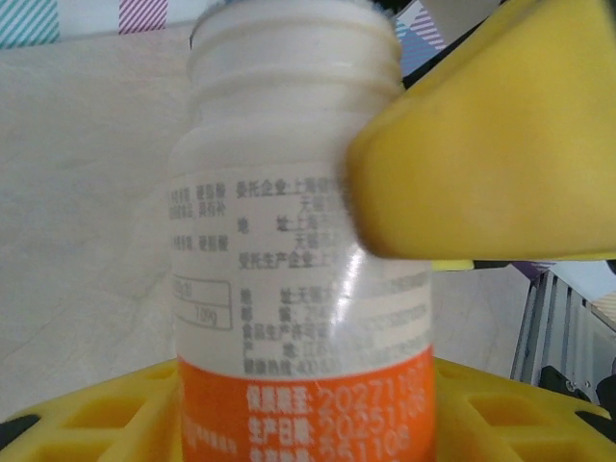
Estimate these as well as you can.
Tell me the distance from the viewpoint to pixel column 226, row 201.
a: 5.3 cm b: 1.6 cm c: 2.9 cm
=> a
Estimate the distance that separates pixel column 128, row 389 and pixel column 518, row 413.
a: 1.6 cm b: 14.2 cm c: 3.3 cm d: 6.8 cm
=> d
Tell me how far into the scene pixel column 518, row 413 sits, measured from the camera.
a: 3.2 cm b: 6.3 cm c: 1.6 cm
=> b
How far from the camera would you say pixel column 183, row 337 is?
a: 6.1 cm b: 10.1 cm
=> a
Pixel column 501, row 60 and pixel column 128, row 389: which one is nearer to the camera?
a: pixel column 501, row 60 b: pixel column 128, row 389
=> a
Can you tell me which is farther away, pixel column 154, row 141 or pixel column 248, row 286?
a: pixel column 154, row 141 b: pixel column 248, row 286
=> a
